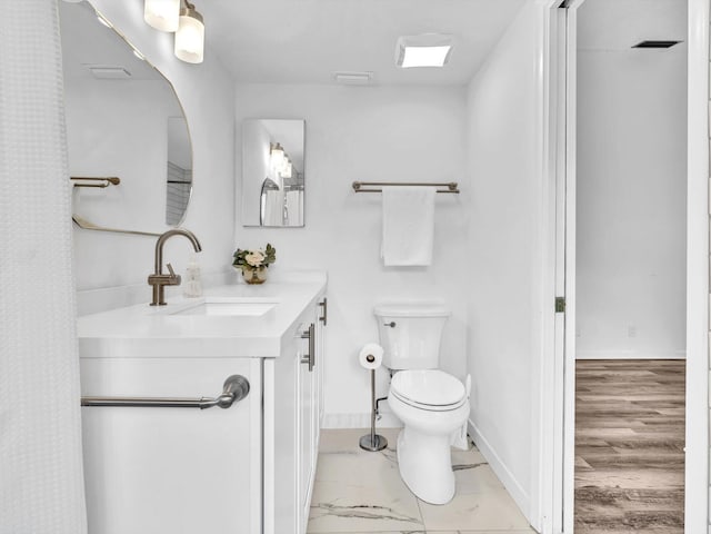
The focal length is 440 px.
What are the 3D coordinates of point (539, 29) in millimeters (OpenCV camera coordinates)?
(719, -927, 1703)

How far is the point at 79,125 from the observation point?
1174 millimetres

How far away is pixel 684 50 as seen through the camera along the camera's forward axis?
362 cm

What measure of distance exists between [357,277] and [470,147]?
107 centimetres

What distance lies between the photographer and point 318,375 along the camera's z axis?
2.13 meters

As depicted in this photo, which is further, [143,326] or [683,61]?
[683,61]

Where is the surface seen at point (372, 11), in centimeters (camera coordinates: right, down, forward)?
(8, -113, 194)

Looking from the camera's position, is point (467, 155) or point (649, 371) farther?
point (649, 371)

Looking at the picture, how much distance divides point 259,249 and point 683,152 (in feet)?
13.1

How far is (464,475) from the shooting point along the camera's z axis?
2.17m

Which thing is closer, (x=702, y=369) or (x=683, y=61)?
(x=702, y=369)

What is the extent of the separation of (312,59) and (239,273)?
1.33m

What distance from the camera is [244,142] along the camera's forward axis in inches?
108

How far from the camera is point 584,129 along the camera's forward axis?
3.87 metres

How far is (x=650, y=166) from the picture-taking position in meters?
3.93

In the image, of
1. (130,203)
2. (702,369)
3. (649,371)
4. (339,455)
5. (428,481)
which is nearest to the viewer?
(702,369)

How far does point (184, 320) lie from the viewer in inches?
42.3

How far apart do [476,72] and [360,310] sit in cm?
159

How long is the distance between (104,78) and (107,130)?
15 cm

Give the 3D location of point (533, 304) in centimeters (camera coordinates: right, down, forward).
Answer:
(71, 15, 174)

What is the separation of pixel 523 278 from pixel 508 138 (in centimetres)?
68

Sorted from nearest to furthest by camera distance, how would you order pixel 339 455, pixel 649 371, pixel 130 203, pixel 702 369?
pixel 702 369
pixel 130 203
pixel 339 455
pixel 649 371

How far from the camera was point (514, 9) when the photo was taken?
190cm
